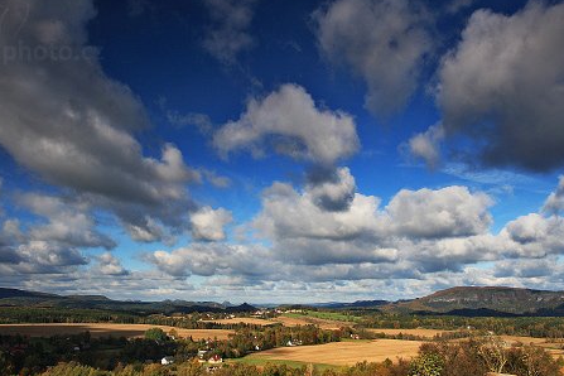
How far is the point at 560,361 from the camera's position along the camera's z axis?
207 feet

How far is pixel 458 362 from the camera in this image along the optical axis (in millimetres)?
28907

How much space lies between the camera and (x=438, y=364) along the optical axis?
27.3m

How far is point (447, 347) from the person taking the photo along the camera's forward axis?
40.7 m

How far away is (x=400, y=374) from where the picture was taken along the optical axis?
1499 inches

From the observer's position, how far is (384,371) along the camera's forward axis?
68.9 metres
